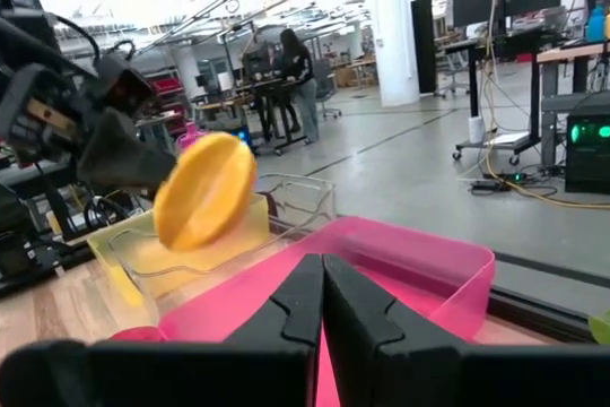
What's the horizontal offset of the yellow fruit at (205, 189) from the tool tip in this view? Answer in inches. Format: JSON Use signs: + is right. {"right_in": -2.9}
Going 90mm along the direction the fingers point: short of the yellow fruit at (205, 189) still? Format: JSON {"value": true}
